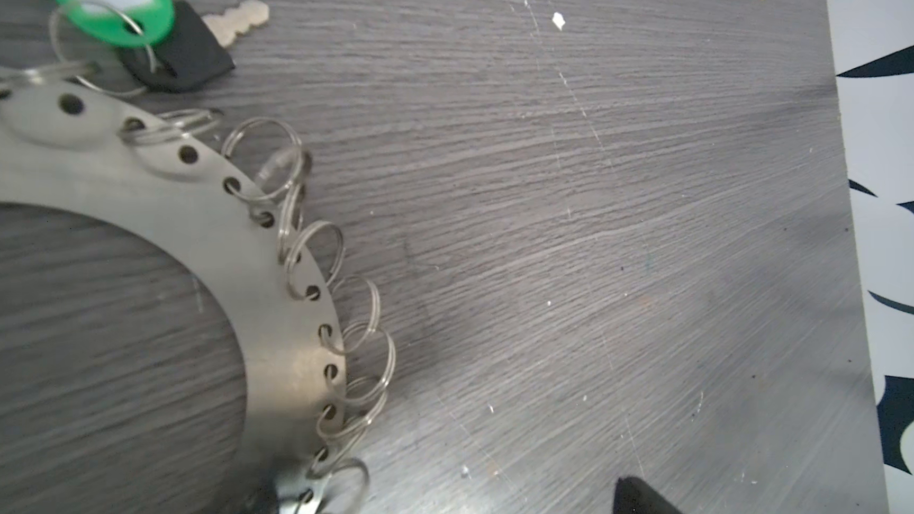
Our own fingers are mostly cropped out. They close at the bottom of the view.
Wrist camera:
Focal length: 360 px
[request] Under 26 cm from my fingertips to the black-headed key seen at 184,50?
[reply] yes
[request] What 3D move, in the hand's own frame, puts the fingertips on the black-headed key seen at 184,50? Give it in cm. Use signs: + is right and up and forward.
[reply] (-7, +10, +5)
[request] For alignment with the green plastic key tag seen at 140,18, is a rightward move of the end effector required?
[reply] no
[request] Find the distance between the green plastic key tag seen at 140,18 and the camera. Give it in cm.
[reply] 9
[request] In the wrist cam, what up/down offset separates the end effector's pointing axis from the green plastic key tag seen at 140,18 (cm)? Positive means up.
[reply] +11
